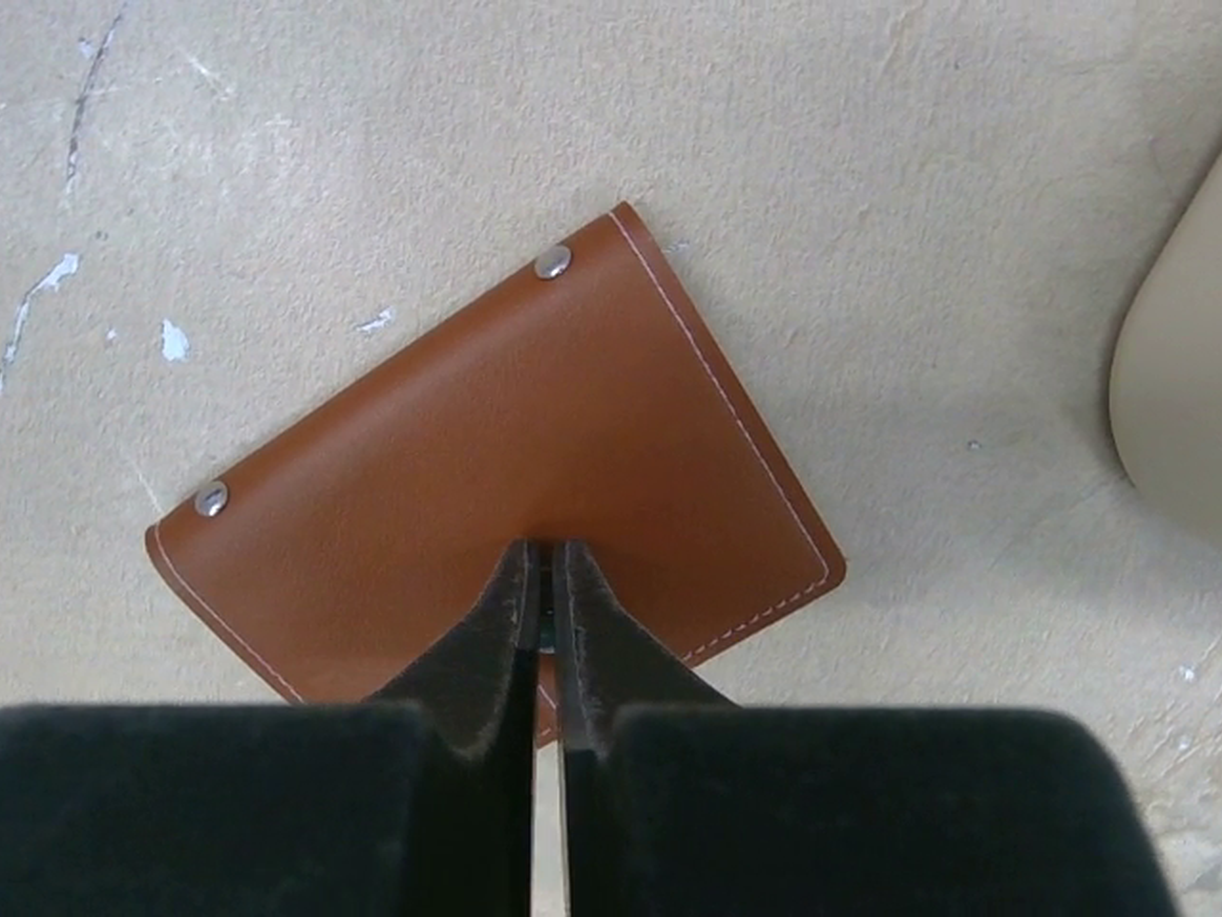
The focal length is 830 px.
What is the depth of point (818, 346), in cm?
15.4
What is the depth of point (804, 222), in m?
0.146
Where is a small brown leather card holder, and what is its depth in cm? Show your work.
Pixel: (560, 425)
Opposite edges: (261, 675), (741, 387)
Size in pixels = √((741 − 261)² + (675 − 387)²) = 560 px
Physical size ≈ 10.9 cm
Depth = focal length × physical size / size in pixels = 830 × 10.9 / 560 = 16.2 cm
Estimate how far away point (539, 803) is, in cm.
7.3
